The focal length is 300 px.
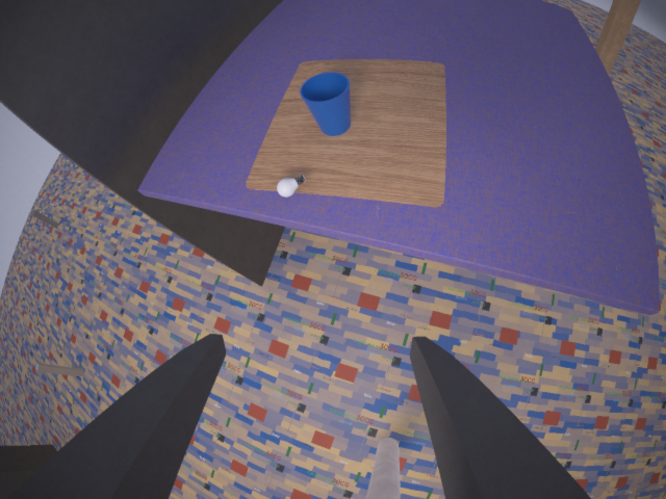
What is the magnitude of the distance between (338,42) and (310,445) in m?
1.46

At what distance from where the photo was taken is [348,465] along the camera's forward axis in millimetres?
1046

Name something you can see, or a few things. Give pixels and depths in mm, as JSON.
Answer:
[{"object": "cup", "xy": [329, 110], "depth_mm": 402}, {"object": "bulb", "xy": [289, 185], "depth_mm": 418}]

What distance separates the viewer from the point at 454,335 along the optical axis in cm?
116.4

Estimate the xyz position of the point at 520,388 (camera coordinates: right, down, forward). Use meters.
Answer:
(0.815, 0.603, 1.010)

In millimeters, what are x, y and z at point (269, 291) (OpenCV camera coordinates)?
(-310, 204, 1406)

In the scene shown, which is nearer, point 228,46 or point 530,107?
point 530,107

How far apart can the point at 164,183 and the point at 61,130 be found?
28.0 centimetres

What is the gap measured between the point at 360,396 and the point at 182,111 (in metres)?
1.24

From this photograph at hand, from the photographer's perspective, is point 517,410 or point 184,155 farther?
point 517,410

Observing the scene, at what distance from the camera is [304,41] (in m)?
0.61

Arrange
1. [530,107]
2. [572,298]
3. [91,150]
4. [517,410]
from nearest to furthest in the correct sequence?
[530,107] < [91,150] < [517,410] < [572,298]

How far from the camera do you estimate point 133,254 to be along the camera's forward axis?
5.567 feet

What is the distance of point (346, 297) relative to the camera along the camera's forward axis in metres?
1.32

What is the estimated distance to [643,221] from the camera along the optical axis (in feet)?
0.99

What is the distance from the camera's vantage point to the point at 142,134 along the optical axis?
606 mm

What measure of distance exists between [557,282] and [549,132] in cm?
27.2

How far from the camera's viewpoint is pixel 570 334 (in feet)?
3.37
